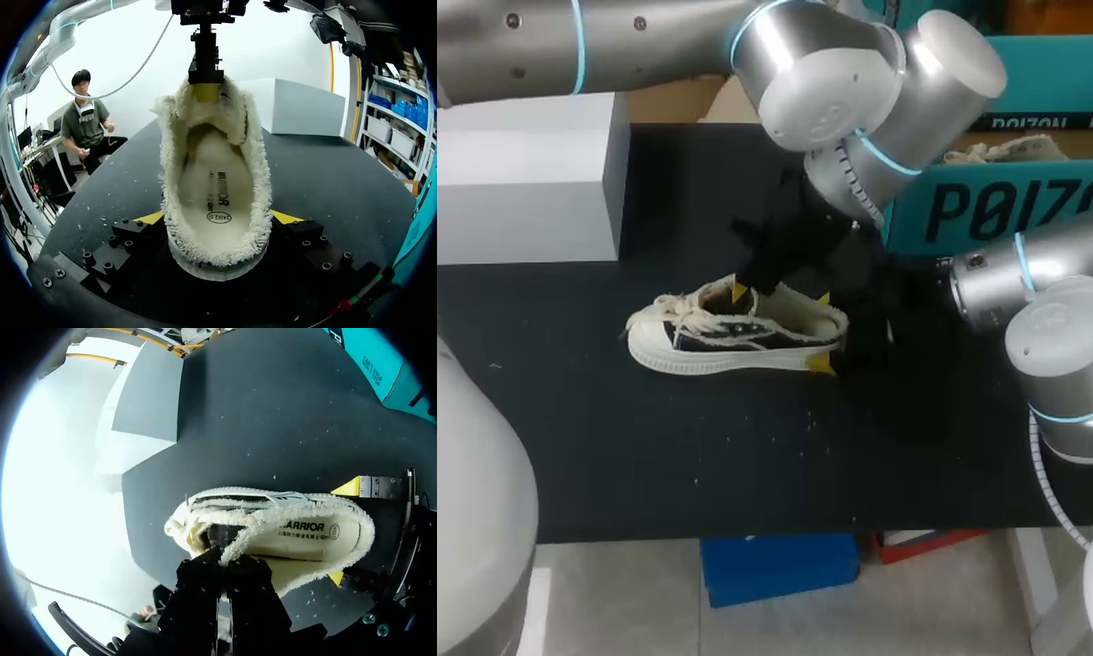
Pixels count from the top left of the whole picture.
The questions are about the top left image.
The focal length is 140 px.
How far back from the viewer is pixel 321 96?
0.299 metres

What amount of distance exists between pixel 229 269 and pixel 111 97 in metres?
1.864

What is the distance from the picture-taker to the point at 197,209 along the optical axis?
0.104 meters

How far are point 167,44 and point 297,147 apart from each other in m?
1.545

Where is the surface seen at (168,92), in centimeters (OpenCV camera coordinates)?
(-51.1, -71.0, 127.7)

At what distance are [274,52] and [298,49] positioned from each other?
34.1 centimetres

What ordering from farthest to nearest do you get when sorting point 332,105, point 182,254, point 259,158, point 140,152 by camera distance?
1. point 332,105
2. point 140,152
3. point 259,158
4. point 182,254

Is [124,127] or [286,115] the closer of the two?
[286,115]

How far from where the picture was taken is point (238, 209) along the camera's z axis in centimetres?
10.3

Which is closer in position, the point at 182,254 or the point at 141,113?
the point at 182,254

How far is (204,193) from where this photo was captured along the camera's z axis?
0.391 ft

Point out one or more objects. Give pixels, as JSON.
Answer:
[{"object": "tongue", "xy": [204, 113]}, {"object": "pale insole", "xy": [216, 195]}]

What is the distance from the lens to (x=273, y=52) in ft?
3.723

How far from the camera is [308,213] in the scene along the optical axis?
4.76 inches

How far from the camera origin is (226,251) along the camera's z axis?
6.5 cm

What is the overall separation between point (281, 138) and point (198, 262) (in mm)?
319

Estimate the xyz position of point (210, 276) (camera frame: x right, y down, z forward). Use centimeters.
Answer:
(-0.6, 6.8, 6.6)

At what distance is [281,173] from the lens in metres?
0.188
